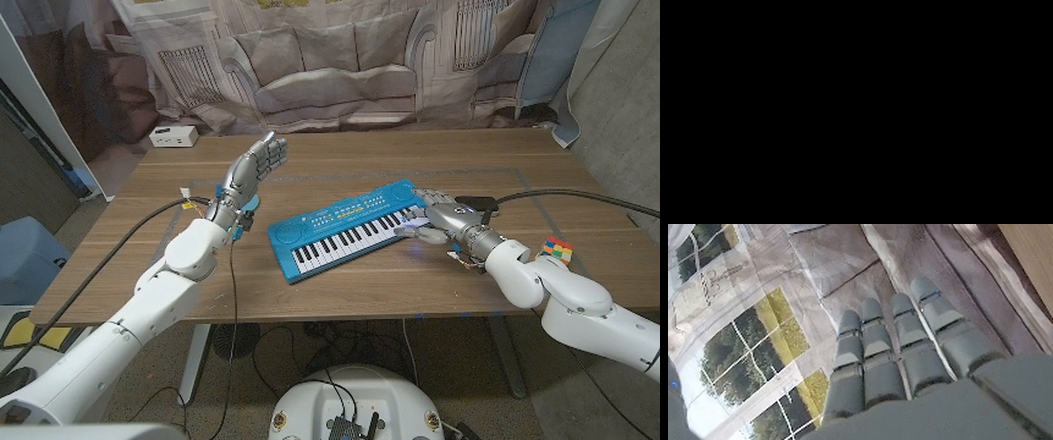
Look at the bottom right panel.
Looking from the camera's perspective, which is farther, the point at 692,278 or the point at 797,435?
the point at 692,278

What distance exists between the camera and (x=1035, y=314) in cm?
55.4

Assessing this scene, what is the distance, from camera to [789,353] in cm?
62.2

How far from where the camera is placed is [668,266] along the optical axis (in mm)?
816

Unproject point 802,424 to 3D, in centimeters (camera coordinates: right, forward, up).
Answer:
(-11.6, 60.7, -17.0)

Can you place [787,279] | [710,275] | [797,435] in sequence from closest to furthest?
[797,435] < [787,279] < [710,275]

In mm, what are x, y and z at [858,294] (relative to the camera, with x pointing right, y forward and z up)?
(-7, 625, 71)

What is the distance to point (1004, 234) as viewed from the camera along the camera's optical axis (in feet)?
1.83

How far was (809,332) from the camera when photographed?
62.0 centimetres

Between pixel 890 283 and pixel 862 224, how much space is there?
0.15 meters

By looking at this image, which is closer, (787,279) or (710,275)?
(787,279)

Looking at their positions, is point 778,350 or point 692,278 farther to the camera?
point 692,278

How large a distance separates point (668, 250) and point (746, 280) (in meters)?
0.35

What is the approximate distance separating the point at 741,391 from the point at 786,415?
0.12 meters

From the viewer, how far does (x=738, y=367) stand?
2.164ft

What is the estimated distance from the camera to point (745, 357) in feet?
2.15

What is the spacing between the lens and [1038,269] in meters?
0.49

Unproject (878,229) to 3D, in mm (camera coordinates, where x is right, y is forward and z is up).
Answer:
(37, 660, 203)

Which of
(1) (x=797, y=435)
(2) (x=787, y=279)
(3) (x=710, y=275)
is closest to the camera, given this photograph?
(1) (x=797, y=435)

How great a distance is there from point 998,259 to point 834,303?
32.3 centimetres

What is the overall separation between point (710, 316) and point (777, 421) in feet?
0.86

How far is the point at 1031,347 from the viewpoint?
0.55 m

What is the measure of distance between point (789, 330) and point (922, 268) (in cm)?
30.0
